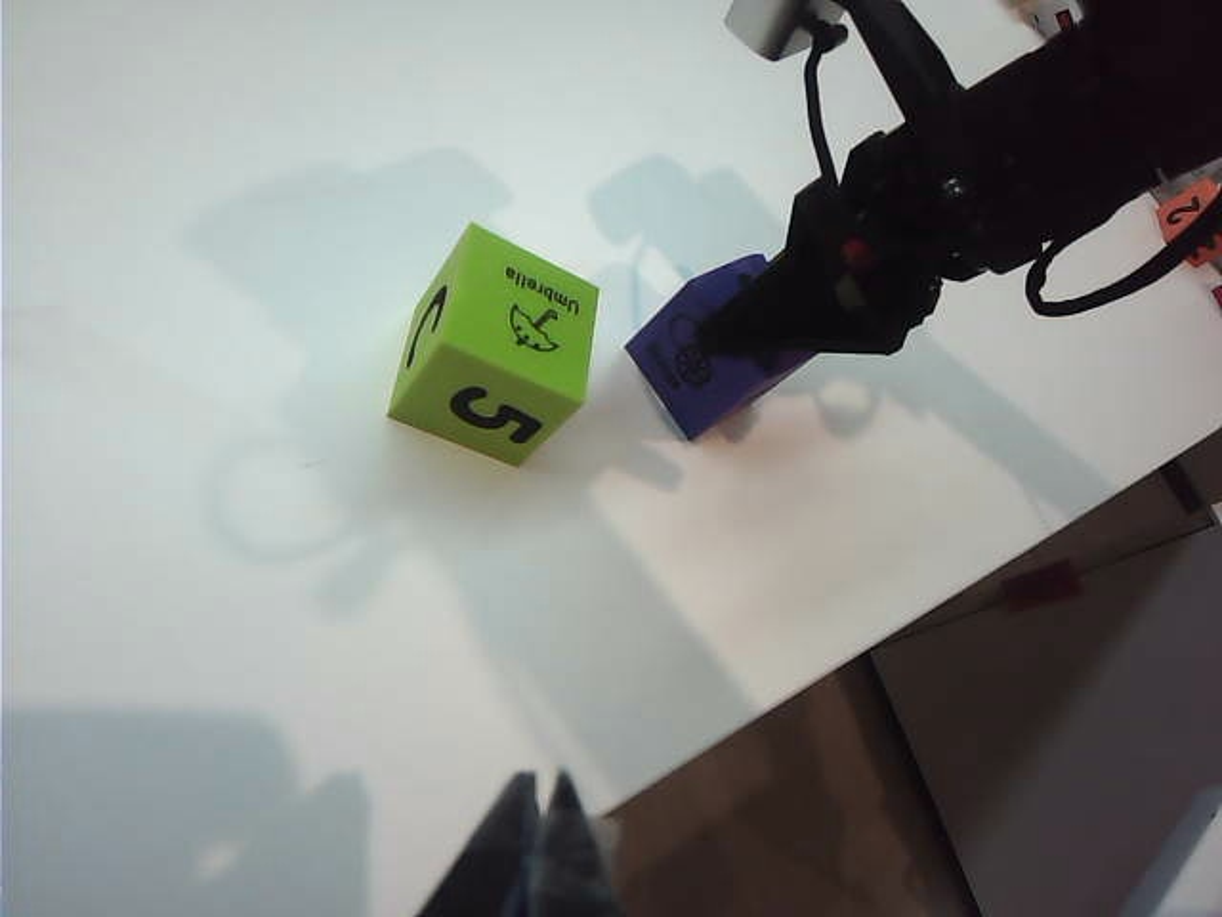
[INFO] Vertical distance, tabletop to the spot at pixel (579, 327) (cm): 5.6
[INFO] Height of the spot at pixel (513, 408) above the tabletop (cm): 3.6
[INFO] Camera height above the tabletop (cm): 25.2
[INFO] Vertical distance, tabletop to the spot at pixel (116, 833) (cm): 0.0
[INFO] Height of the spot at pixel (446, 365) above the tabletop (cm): 4.2
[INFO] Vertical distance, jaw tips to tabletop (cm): 16.2
